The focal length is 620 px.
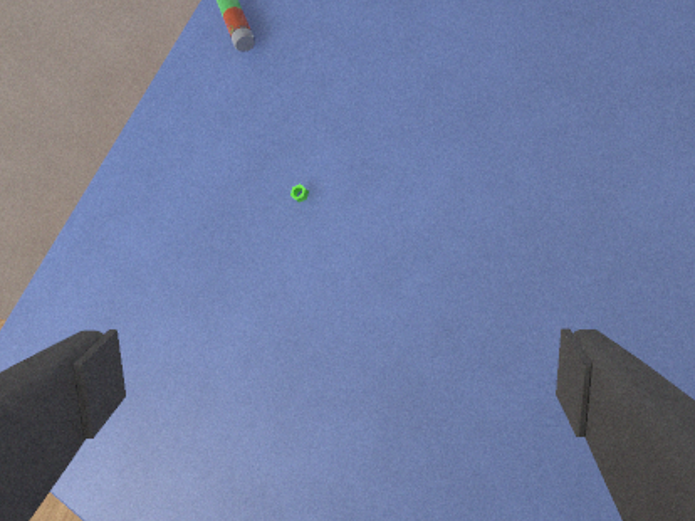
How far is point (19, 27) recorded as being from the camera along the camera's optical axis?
72.5cm

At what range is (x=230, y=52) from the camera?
0.467 m

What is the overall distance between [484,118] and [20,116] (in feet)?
2.041

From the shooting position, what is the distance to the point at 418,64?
1.296ft

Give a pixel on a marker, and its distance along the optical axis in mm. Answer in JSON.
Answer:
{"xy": [232, 14], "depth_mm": 457}

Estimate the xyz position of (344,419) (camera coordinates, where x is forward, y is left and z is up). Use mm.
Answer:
(341, 1, -85)

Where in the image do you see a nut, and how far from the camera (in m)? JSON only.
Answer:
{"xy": [296, 190], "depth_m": 0.399}

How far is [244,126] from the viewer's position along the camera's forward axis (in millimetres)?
438

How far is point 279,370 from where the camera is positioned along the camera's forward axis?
367mm

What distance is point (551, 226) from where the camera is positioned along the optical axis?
32.7 centimetres

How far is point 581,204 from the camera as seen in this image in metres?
0.324

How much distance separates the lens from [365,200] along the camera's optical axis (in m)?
0.379

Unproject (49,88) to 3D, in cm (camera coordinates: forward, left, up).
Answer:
(77.9, 36.0, 21.0)
